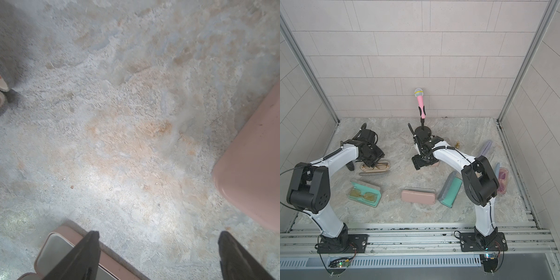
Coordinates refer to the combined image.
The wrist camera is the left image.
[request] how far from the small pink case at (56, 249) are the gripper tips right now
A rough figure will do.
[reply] Something like 6 in.
